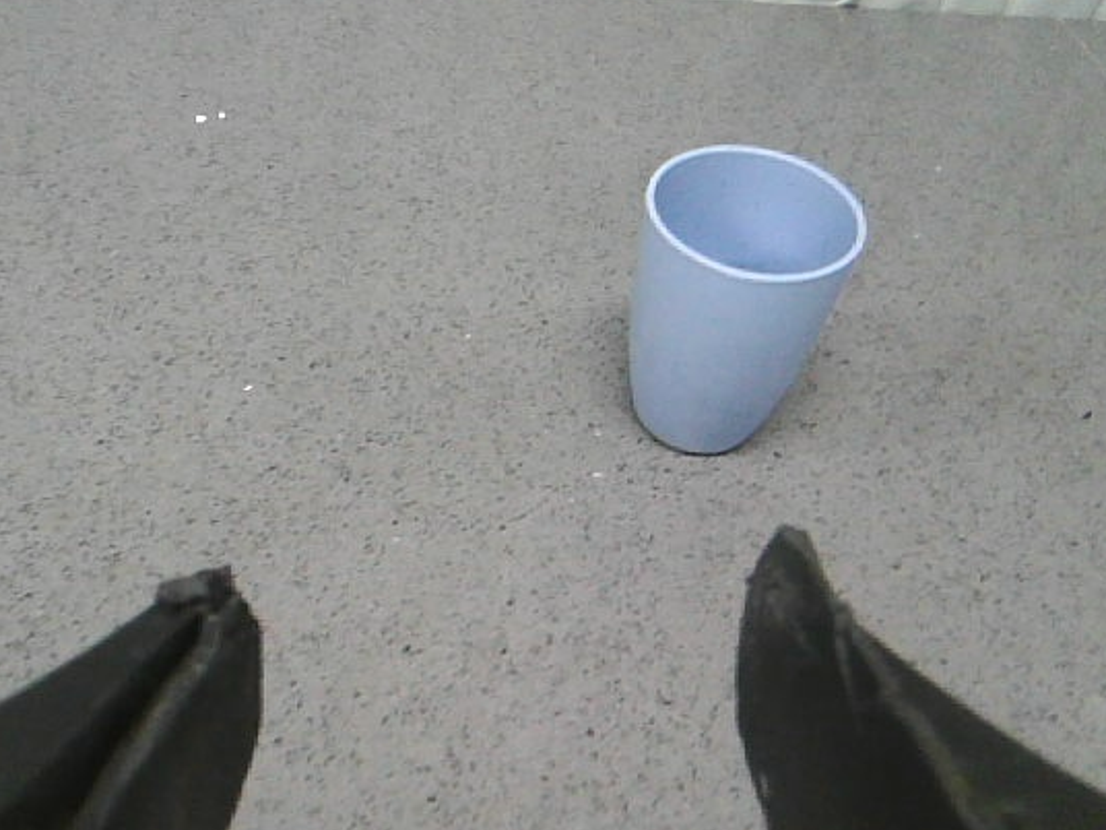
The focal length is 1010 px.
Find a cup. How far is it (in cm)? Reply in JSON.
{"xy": [754, 234], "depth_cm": 40.5}
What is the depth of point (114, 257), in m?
0.48
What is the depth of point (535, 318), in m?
0.47
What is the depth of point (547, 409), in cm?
43.2
